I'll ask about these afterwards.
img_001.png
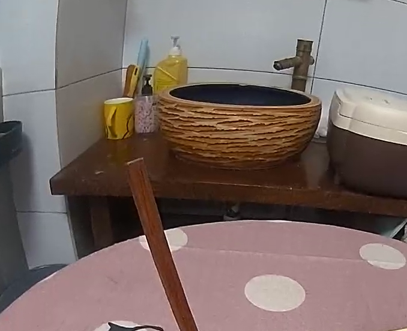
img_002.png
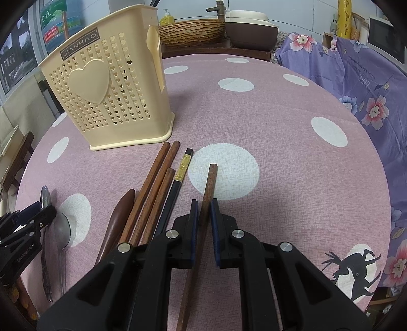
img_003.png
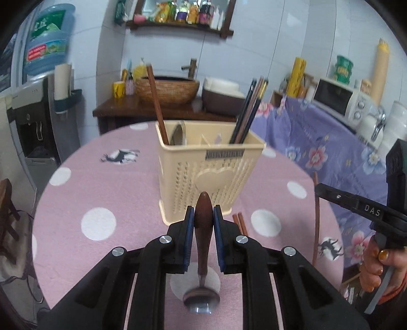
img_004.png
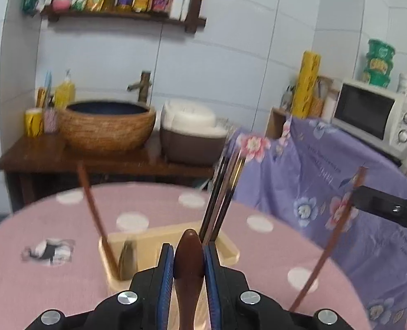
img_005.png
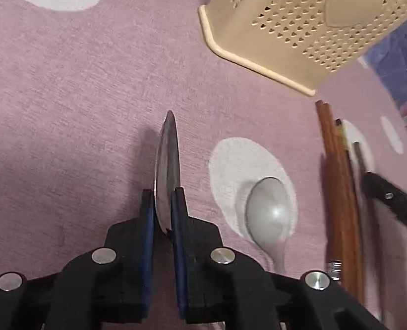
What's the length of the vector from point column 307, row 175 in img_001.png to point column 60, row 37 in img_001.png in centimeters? Roughly 63.5 centimeters
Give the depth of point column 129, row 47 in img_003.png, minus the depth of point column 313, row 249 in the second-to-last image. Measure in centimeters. 22.2 centimeters
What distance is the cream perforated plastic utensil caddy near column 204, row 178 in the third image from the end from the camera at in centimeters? Roughly 19.8 centimeters
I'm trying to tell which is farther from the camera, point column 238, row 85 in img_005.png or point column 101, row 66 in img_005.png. Point column 238, row 85 in img_005.png
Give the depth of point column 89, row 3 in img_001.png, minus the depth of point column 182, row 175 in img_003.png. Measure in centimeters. 66.1 centimeters
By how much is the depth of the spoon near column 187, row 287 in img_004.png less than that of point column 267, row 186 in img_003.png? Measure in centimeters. 27.4 centimeters
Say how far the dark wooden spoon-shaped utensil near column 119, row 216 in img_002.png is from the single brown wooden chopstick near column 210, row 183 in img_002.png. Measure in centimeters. Roughly 8.7 centimeters
